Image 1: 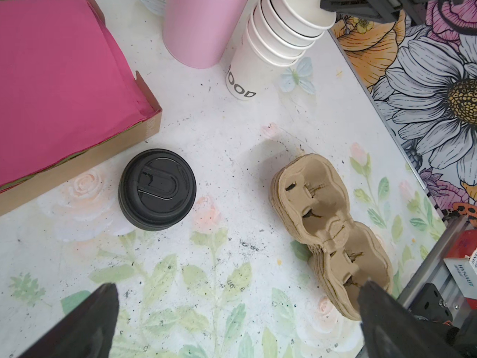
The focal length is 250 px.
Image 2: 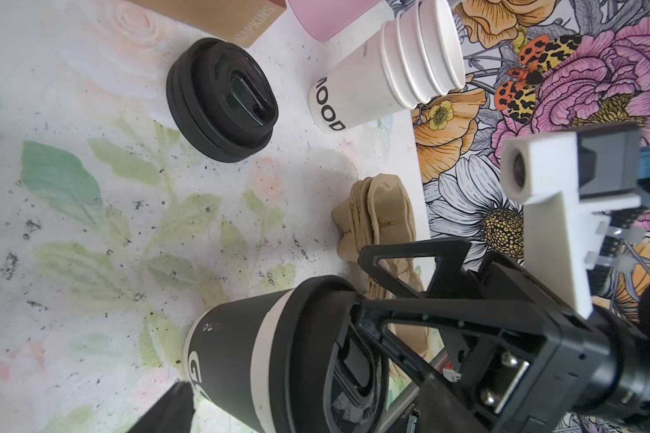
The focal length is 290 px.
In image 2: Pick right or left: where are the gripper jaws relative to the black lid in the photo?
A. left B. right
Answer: B. right
